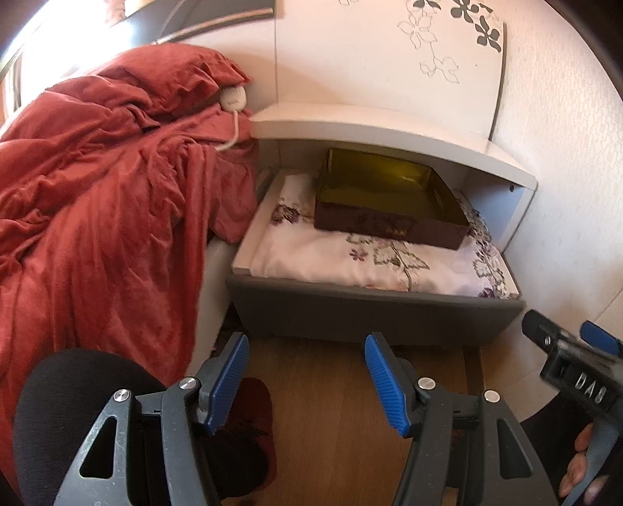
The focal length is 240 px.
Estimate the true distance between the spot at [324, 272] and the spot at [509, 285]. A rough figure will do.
0.35 m
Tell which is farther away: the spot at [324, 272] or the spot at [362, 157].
the spot at [362, 157]
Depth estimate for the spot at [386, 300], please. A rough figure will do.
0.33 m
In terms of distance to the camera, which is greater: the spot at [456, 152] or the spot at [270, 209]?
the spot at [270, 209]
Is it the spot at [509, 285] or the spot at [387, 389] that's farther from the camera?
the spot at [509, 285]
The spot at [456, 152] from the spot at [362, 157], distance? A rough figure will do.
0.29 m
